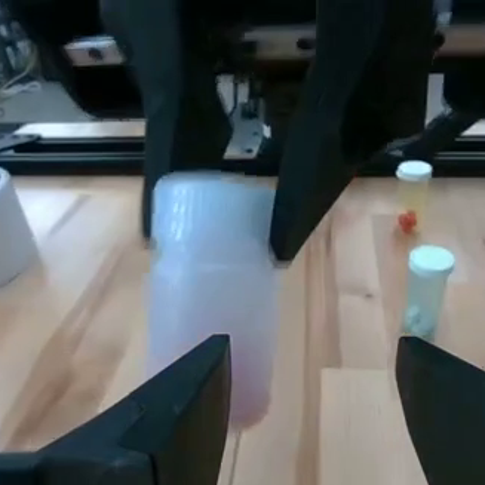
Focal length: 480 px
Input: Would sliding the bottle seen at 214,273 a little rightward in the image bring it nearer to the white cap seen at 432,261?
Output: yes
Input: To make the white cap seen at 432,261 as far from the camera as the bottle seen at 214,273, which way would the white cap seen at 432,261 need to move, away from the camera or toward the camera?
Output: toward the camera
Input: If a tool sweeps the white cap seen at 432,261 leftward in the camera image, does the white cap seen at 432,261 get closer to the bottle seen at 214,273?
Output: yes
